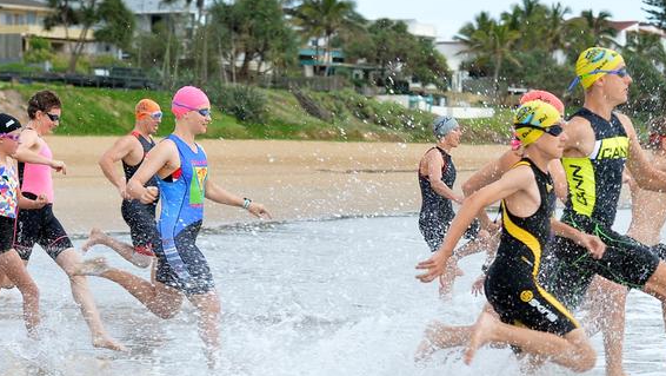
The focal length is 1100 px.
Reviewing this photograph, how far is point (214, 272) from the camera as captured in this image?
10935 mm

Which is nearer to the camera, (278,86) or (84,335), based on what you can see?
(84,335)

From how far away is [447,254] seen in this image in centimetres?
506

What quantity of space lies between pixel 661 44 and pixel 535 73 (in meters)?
14.7

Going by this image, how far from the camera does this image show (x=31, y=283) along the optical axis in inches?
288

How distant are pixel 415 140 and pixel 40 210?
33.9m

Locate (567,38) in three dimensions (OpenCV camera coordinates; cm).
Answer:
(1636, -1042, 7677)

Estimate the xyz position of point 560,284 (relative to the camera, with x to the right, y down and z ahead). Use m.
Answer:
(1.21, 0.51, 5.85)

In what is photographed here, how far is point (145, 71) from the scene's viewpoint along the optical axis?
4524 centimetres

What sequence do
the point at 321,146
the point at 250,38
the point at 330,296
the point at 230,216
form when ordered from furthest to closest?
the point at 250,38 > the point at 321,146 > the point at 230,216 > the point at 330,296

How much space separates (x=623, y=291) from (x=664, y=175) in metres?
0.72

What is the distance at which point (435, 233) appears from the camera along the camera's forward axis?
363 inches

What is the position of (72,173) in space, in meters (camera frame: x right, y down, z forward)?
(-5.08, -0.28, 21.59)

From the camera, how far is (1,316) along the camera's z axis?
8660 millimetres

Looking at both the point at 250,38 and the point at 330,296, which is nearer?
the point at 330,296

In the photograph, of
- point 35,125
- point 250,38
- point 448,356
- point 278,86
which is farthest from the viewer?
point 250,38

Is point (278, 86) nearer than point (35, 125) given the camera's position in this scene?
No

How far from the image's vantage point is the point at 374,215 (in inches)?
692

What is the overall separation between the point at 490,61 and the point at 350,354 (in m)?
66.7

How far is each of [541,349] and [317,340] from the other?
2914 mm

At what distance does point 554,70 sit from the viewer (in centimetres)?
6269

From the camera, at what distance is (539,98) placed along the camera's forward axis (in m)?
7.38

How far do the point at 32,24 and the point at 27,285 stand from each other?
68.9 metres
